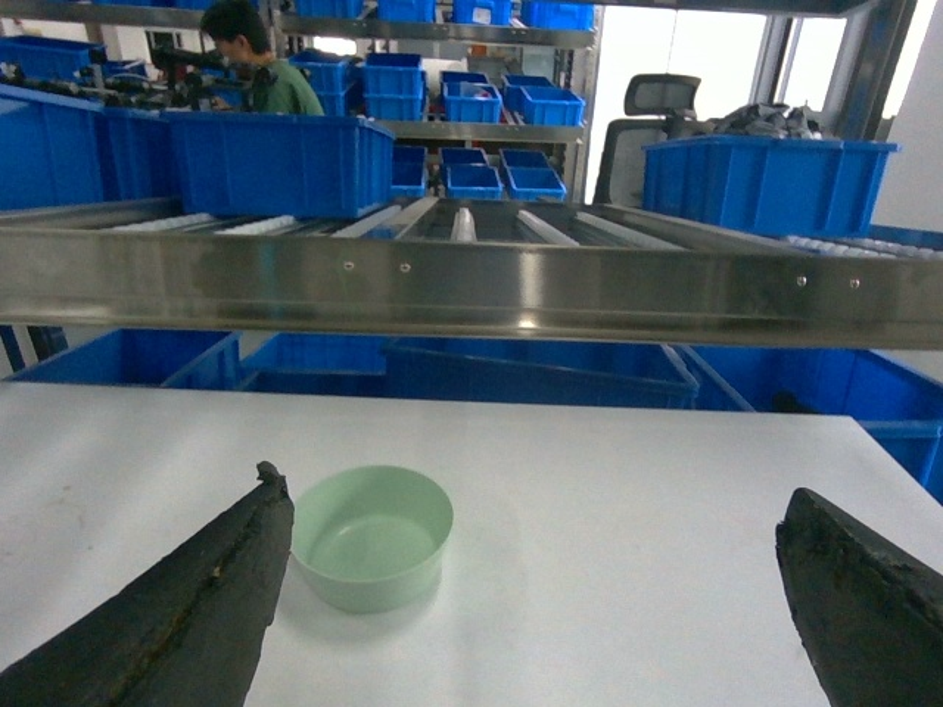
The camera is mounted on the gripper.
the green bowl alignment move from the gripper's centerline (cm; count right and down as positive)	-9.9, +27.8
